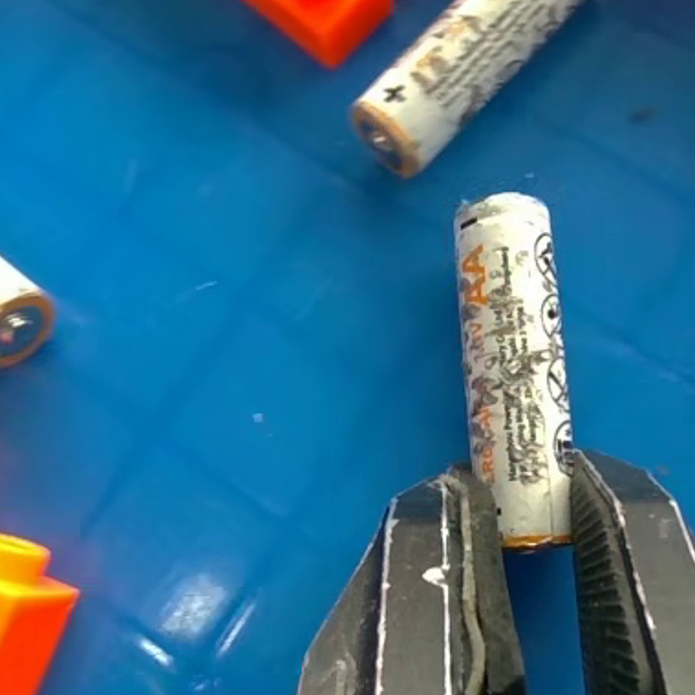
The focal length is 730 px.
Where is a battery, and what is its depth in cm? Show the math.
Position in the image: (513, 377)
Endpoints: (498, 195), (531, 546)
Apparent span = sqrt((531 - 498)^2 + (546 - 195)^2) = 353 px
Actual span: about 4.8 cm
Depth = focal length * actual span / apparent span = 730 * 4.8 / 353 = 9.9 cm
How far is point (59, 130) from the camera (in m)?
0.124
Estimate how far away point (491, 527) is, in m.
0.081
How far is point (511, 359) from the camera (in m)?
0.098
